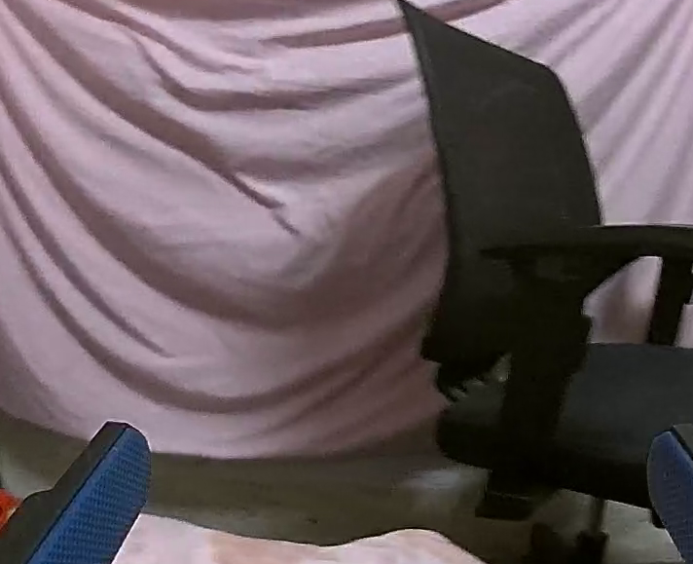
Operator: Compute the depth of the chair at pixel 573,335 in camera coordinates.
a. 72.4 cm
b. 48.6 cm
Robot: b. 48.6 cm
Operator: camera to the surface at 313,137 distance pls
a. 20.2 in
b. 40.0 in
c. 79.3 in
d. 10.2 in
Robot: b. 40.0 in
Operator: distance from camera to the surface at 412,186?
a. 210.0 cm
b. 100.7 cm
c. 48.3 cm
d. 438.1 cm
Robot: b. 100.7 cm
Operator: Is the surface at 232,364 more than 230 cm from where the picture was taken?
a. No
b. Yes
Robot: a. No
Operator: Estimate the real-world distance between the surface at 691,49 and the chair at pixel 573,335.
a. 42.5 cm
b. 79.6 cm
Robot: b. 79.6 cm
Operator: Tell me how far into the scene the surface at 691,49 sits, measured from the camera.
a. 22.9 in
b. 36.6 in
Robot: b. 36.6 in
